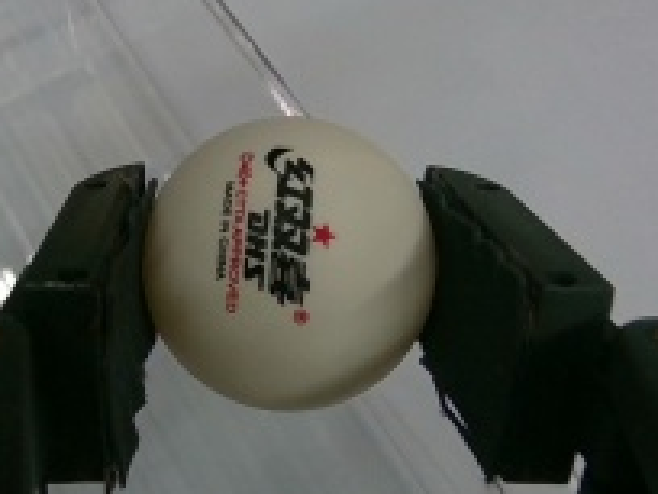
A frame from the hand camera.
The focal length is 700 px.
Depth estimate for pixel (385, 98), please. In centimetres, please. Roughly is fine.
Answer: I'd say 24 centimetres.
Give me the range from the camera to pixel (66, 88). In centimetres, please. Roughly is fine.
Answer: The camera is 22 centimetres from pixel (66, 88).
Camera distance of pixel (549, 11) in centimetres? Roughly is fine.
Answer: It's 26 centimetres away.
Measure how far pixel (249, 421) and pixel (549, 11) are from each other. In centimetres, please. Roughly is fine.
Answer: approx 18 centimetres
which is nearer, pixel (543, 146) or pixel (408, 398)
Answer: Pixel (408, 398).
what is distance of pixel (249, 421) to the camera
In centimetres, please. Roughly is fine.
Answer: Looks like 20 centimetres.
